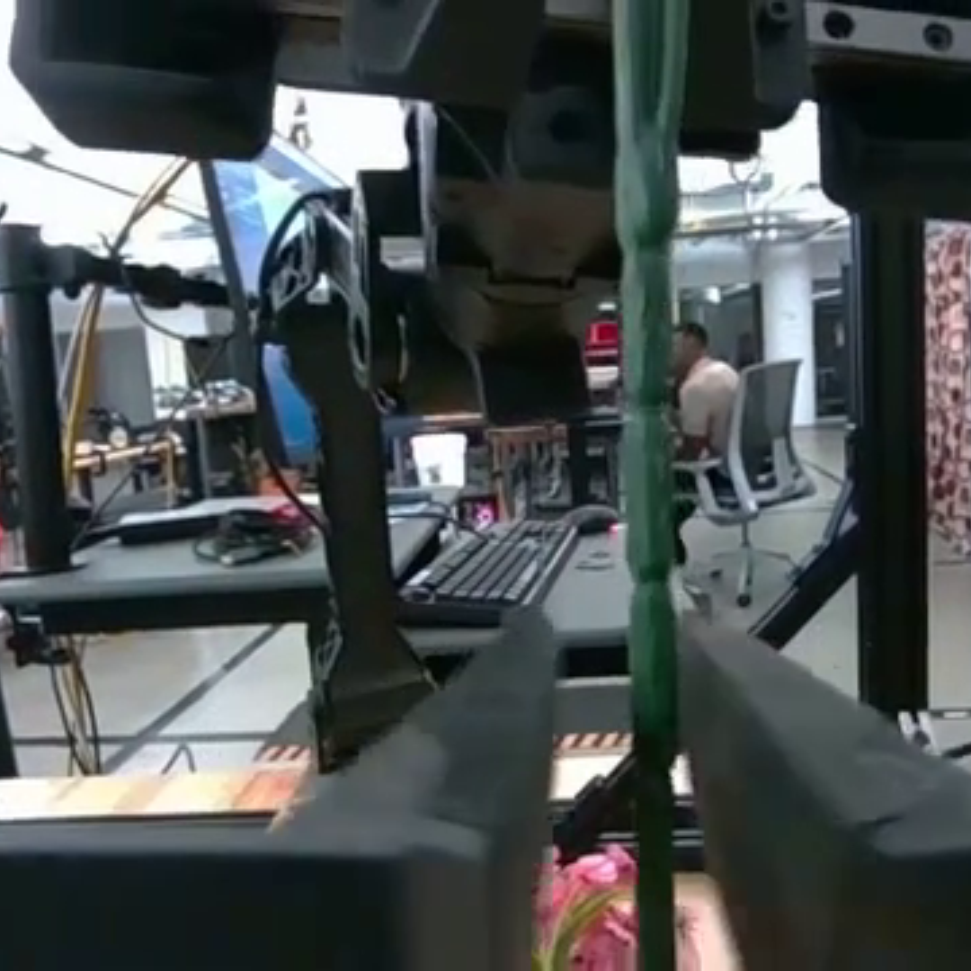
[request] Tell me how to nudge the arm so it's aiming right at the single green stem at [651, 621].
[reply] Right by 0.3 cm, then up by 0.6 cm
